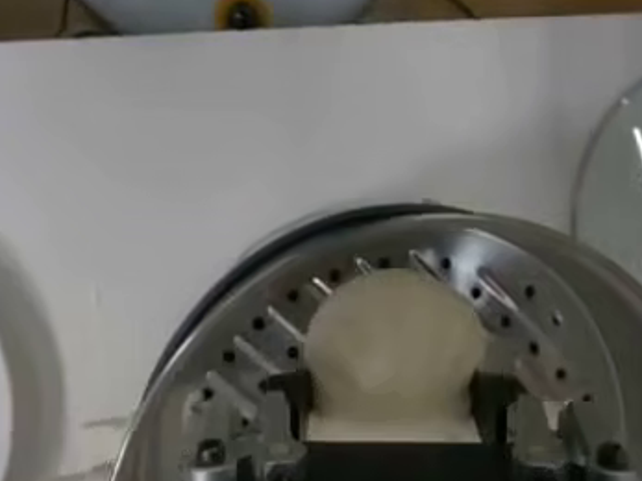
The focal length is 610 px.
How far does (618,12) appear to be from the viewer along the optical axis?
4.115 ft

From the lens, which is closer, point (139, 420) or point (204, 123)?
point (139, 420)

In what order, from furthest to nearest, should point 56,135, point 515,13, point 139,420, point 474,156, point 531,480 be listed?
point 515,13
point 474,156
point 56,135
point 139,420
point 531,480

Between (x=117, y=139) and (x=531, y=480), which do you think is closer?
(x=531, y=480)

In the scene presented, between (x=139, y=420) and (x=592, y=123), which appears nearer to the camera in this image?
(x=139, y=420)

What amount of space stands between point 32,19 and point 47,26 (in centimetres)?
2.7

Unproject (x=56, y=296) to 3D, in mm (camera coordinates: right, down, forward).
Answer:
(-188, 40, 444)

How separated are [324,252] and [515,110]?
25.9 centimetres

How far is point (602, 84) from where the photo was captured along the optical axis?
49.3cm

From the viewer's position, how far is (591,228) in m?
0.494

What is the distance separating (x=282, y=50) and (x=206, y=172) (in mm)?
107

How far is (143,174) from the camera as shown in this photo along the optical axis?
44.7cm

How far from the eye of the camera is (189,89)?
0.448 m

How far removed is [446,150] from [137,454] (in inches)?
12.77

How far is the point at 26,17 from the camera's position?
1.087 m

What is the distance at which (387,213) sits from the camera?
308mm

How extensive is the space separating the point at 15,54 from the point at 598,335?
42.5cm

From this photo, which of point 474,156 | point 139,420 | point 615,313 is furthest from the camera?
point 474,156

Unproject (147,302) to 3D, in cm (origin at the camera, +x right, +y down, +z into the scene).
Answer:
(-12.6, 4.5, 45.3)

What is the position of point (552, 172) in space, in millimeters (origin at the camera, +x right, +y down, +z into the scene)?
(193, -56, 491)

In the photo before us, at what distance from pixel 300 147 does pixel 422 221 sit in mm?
184

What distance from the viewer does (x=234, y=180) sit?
1.498 ft

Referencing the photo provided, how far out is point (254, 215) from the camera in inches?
18.12
